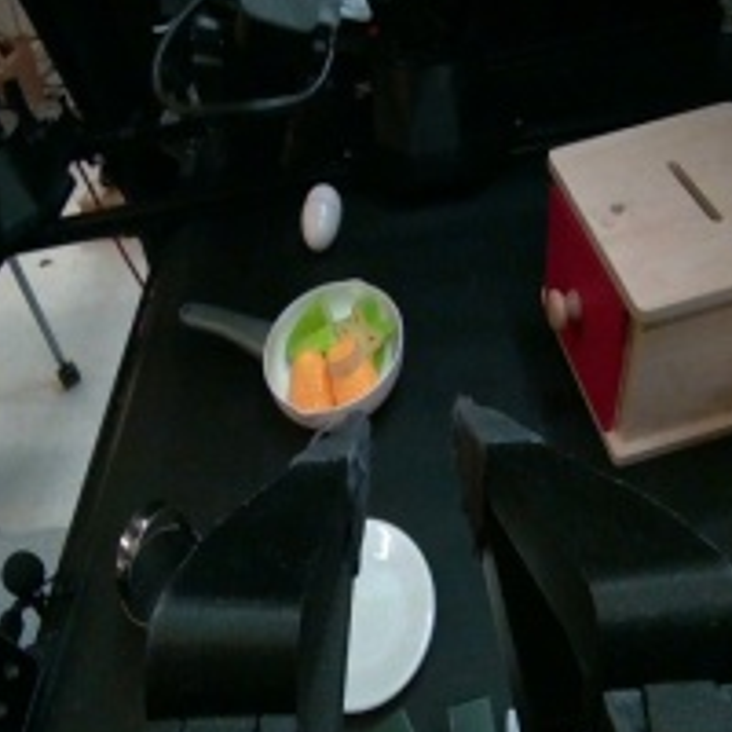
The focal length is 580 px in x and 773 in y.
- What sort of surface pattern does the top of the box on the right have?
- Pale wood grain
- Based on this photo, what's the distance between the white plate at x=371, y=613 and the surface at x=60, y=448?
- 139.7 cm.
- Which one is less deep in the scene, the white plate at x=371, y=613 or the surface at x=283, y=711?
- The surface at x=283, y=711.
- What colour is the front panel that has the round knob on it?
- Red
- Tell me the distance from the camera to the surface at x=675, y=23.
- 71.1 cm.
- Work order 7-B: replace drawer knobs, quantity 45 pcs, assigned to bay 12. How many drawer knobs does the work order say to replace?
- The work order calls for 45 pcs.
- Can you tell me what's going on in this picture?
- A black two-fingered gripper hovers over a dark table holding a small pan of toy-like food, a white egg-shaped object, a white plate and a wooden box.
- Next, the distance between the surface at x=243, y=349 and the surface at x=283, y=711.
- 43.6 cm.
